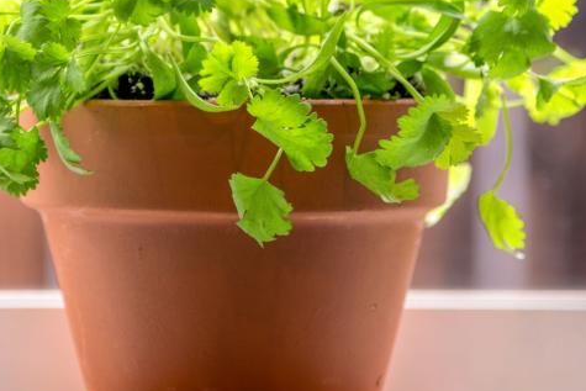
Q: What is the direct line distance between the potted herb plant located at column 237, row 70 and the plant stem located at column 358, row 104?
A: roughly 4 cm
